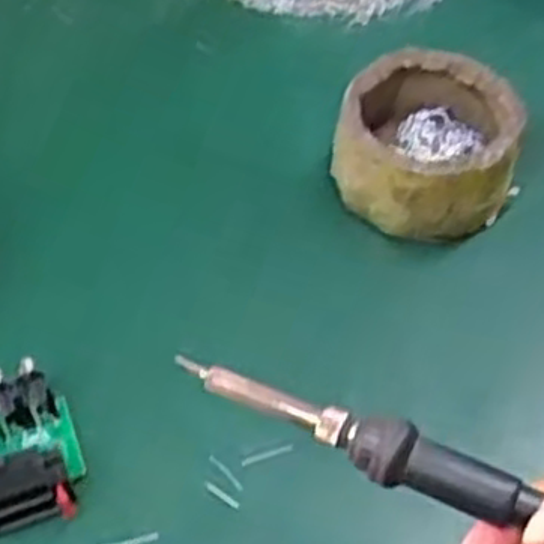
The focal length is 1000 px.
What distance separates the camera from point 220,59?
57.9 cm

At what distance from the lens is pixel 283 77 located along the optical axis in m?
0.571

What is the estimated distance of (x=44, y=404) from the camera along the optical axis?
417 millimetres

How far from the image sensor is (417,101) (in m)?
0.509

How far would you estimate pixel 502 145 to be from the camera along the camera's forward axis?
1.512ft

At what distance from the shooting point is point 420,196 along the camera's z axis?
45.6 centimetres

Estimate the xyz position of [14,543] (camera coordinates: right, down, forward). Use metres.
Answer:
(-0.106, 0.111, 0.399)

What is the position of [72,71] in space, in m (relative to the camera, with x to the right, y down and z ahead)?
(-0.119, -0.120, 0.593)

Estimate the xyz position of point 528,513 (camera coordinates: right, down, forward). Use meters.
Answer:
(0.080, 0.076, 0.316)

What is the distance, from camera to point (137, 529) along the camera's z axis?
1.320ft

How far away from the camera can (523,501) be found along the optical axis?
1.043 feet

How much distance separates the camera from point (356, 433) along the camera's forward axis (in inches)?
13.16
